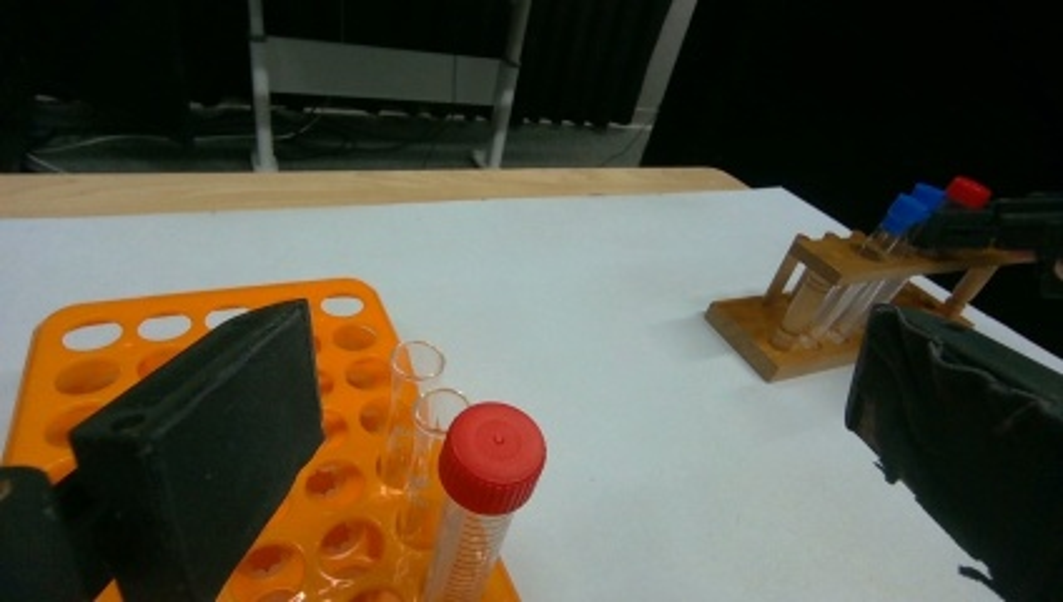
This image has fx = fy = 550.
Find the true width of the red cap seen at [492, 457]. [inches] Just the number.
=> 0.8
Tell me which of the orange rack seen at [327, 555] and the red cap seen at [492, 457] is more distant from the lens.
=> orange rack
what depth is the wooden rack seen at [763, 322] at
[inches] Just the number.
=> 14.6
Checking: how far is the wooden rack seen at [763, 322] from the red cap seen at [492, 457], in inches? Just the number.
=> 12.4
